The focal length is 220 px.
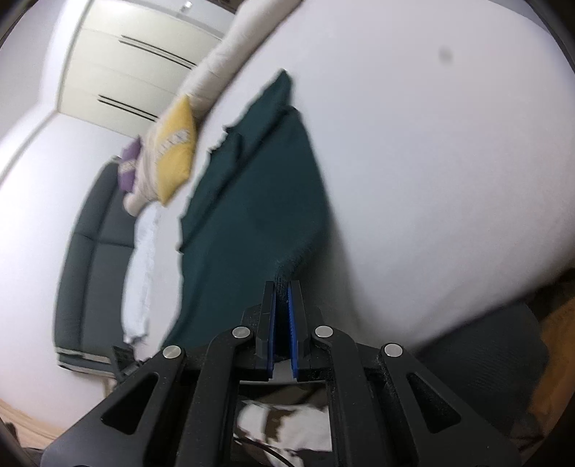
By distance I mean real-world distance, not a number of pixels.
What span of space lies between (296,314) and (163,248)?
1010 millimetres

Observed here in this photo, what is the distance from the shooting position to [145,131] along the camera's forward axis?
221.7 centimetres

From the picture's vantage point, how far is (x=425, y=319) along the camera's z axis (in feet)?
0.44

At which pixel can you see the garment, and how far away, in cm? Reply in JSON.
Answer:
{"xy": [251, 200], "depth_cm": 35.7}

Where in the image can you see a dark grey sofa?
[88, 259]

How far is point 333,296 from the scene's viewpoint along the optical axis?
0.672 ft

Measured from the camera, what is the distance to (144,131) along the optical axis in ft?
7.24

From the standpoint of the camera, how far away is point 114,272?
1296 mm

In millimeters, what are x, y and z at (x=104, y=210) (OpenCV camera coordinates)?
(-1598, -200, 1443)

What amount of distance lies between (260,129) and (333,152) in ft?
0.70

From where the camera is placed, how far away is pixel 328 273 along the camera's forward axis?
0.22 m

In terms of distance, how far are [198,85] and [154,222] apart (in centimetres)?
92.2

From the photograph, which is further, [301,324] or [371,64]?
[371,64]

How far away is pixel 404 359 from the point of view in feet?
0.19

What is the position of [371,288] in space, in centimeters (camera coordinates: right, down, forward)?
(7.3, 4.7, 17.8)

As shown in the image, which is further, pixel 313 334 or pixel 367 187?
pixel 367 187

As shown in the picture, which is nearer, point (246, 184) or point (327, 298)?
point (327, 298)

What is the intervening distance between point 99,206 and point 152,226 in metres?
0.78

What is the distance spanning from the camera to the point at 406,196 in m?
0.17
